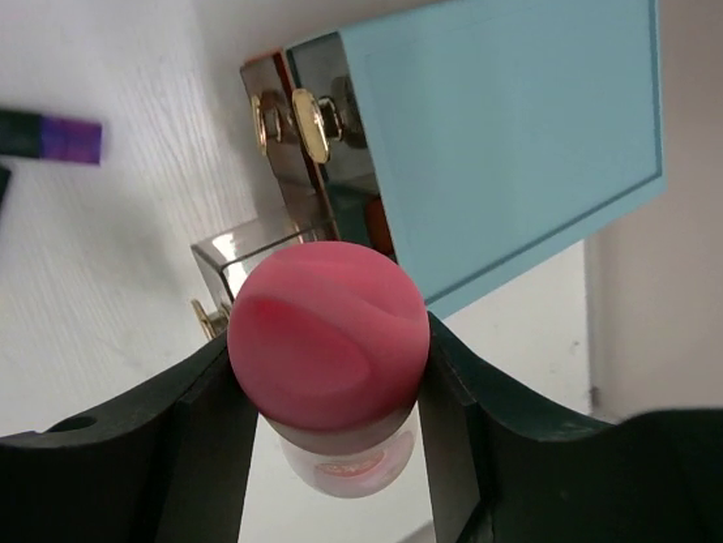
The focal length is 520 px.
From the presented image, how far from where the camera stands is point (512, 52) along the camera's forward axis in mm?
277

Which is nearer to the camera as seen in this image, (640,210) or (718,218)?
(718,218)

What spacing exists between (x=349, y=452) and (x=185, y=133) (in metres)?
0.285

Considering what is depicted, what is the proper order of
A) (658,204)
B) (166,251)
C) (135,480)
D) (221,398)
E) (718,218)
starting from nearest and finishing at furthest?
(135,480), (221,398), (166,251), (718,218), (658,204)

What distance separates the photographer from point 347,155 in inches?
10.66

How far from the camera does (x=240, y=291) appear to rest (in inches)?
4.33

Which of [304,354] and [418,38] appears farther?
[418,38]

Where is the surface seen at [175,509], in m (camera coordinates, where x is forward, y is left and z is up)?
(0.076, 0.027, -0.035)

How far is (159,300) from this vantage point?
0.358 meters

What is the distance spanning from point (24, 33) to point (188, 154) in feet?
0.365

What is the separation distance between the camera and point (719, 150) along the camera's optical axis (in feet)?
1.439

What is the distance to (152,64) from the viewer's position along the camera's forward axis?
0.321 meters

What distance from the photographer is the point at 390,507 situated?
51.7 cm

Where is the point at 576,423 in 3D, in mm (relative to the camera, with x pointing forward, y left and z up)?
(70, -29, -20)

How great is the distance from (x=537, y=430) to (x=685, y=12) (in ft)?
1.618

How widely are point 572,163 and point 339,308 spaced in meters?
0.265

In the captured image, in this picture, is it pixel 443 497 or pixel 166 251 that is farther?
pixel 166 251

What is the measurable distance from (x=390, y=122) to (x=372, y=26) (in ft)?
0.144

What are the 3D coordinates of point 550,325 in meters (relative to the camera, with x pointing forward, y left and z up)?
(0.573, -0.209, -0.060)

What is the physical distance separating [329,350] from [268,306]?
0.016m

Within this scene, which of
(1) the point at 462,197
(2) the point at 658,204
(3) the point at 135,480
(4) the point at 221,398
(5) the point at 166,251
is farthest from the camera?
(2) the point at 658,204

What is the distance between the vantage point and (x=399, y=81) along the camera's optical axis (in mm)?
248

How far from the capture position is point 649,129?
34.9 centimetres
